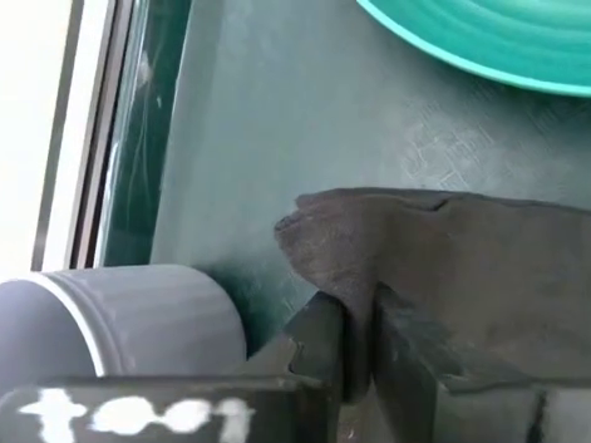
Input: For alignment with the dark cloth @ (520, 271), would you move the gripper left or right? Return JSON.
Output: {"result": "right"}
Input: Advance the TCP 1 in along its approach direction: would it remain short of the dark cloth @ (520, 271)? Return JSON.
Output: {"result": true}
